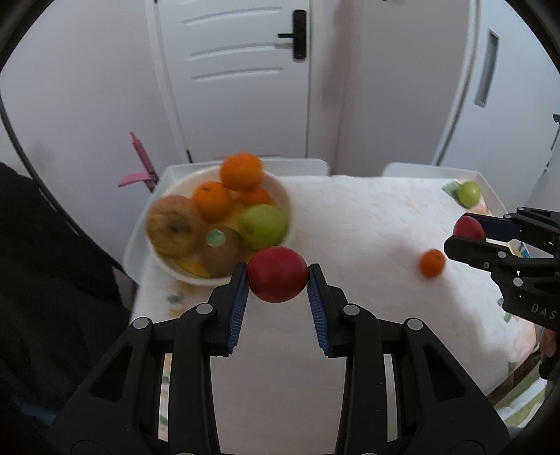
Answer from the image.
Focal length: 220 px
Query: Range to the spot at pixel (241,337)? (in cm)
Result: 19.1 cm.
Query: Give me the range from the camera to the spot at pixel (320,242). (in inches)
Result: 10.5 in.
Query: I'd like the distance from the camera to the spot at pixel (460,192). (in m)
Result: 0.298 m.
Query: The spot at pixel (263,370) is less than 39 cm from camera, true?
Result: Yes.
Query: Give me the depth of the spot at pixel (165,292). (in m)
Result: 0.217 m.
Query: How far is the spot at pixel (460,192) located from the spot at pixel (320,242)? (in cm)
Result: 30.4 cm.
